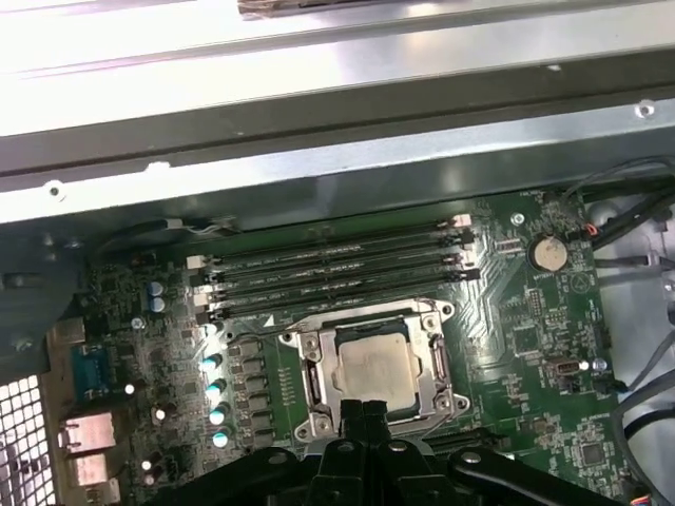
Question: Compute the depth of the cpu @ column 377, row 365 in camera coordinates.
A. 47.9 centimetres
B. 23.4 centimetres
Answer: B. 23.4 centimetres

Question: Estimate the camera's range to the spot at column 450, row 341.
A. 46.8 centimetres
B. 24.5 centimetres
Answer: B. 24.5 centimetres

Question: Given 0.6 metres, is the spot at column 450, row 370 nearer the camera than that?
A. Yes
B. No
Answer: A. Yes

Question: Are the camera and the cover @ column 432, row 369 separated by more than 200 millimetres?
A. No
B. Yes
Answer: B. Yes

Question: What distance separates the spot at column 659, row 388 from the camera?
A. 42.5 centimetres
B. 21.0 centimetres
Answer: B. 21.0 centimetres

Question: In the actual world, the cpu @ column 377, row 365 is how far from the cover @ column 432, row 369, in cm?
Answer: 3.2 centimetres

